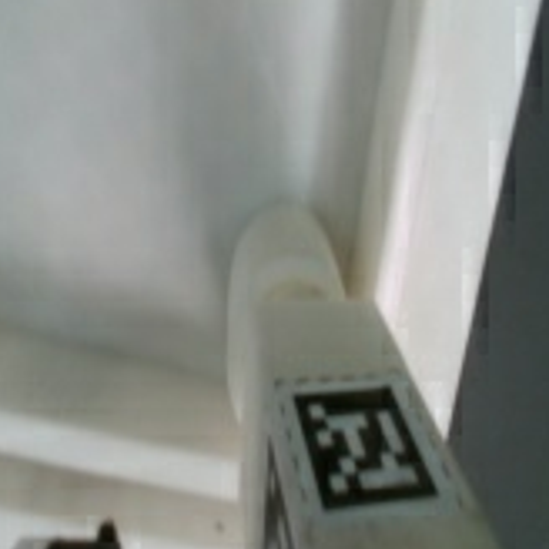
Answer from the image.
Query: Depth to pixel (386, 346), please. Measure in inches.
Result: 4.3 inches.
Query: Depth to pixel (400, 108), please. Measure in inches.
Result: 5.0 inches.
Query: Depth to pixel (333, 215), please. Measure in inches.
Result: 6.1 inches.
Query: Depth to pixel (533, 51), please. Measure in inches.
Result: 6.0 inches.
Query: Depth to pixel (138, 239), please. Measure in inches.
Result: 6.0 inches.
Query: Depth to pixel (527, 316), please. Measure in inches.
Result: 6.7 inches.
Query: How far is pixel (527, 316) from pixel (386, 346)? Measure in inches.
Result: 3.3 inches.
